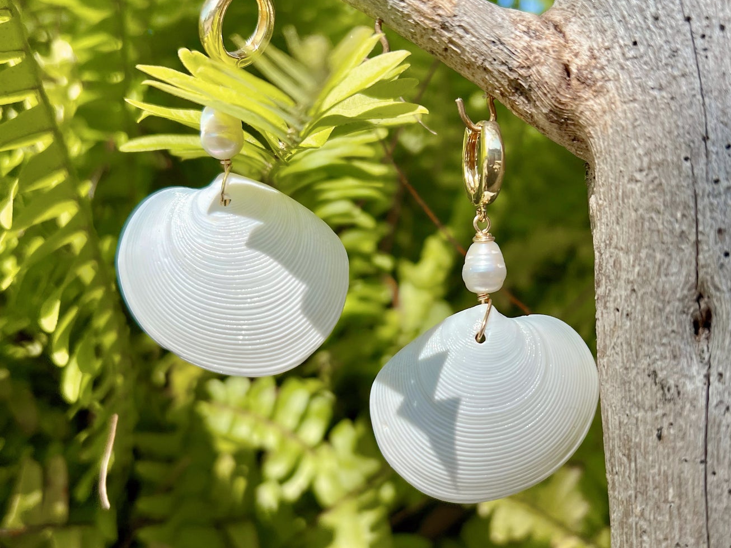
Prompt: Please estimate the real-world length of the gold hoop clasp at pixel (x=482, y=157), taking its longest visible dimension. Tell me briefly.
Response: Probably 0.6 in.

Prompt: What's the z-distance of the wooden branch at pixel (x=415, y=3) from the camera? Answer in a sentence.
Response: It's roughly 5.8 in from the lens.

